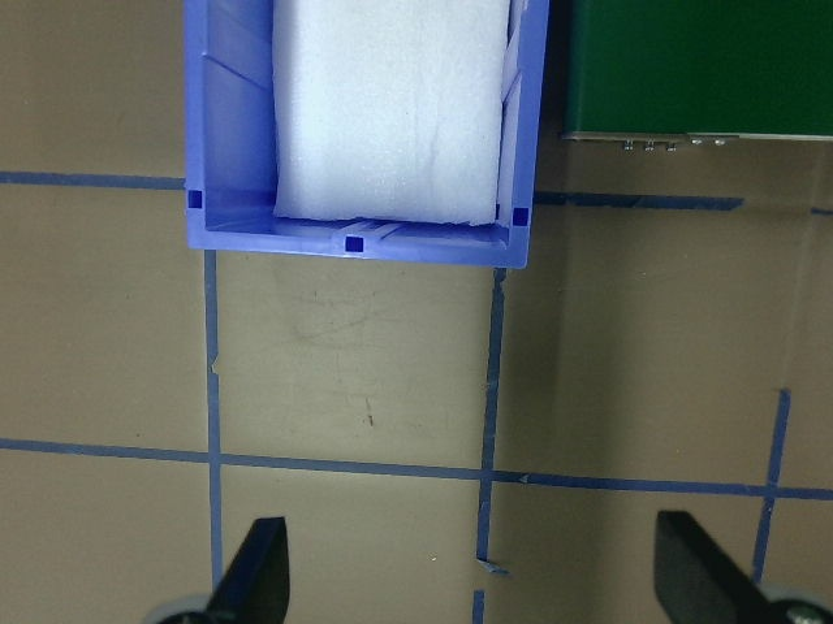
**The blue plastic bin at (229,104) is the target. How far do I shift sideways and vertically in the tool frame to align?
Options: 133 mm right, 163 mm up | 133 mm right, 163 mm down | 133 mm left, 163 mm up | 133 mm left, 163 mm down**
133 mm left, 163 mm up

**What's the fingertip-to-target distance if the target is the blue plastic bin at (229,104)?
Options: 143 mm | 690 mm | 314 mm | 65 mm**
314 mm

